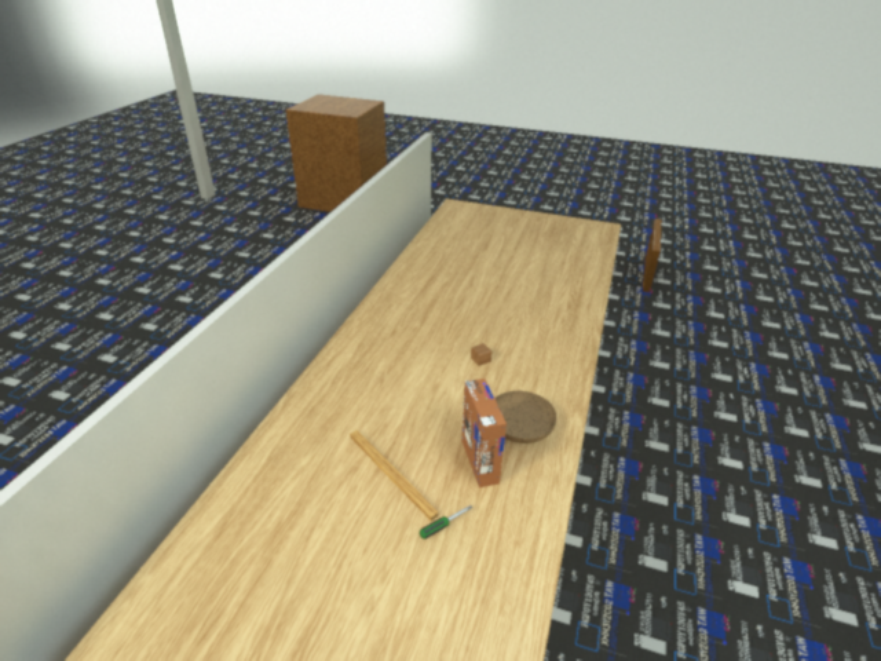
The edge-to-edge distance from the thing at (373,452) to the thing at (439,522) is 9 millimeters.
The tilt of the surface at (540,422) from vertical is 89°.
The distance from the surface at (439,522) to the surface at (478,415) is 189 millimeters.
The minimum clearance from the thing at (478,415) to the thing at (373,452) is 95 millimeters.
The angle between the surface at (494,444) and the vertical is 0°.
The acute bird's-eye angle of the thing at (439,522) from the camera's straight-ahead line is 55°.
